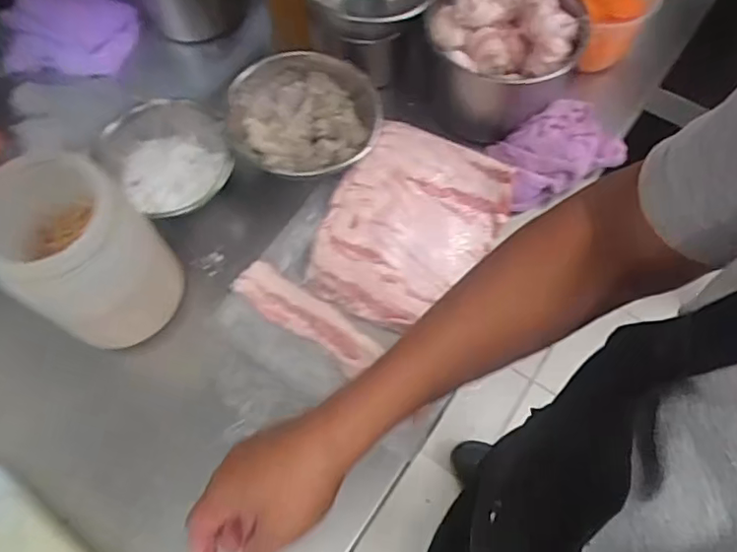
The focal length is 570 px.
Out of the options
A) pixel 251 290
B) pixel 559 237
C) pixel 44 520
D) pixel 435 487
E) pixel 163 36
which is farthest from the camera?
pixel 435 487

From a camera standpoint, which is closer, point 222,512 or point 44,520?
point 222,512

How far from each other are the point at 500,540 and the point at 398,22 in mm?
504

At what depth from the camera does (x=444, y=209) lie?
0.639 meters

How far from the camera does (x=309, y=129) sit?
26.23 inches

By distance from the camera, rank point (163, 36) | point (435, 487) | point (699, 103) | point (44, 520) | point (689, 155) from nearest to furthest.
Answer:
point (689, 155)
point (44, 520)
point (163, 36)
point (699, 103)
point (435, 487)

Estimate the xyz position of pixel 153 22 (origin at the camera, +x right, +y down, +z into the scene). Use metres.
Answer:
(-0.280, -0.330, 0.744)

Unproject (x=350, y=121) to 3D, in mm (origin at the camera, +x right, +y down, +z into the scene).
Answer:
(-21, -177, 658)

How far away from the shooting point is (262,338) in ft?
1.946

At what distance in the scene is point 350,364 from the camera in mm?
580

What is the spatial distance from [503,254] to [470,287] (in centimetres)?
3.2

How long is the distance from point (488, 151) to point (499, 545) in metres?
0.455

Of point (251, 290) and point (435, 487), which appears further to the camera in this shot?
point (435, 487)

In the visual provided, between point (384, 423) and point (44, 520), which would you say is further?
point (44, 520)

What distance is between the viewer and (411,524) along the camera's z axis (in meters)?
1.279

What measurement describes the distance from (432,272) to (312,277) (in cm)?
12.7

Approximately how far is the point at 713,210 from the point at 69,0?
0.816m

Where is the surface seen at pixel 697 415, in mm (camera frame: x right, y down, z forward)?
(125, 53, 217)

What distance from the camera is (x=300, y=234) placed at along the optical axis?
64.6 centimetres

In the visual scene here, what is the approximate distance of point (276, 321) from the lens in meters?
0.601

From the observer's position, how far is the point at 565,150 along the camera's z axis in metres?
0.635

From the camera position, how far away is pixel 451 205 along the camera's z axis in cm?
64.1

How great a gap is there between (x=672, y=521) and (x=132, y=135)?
2.027 ft
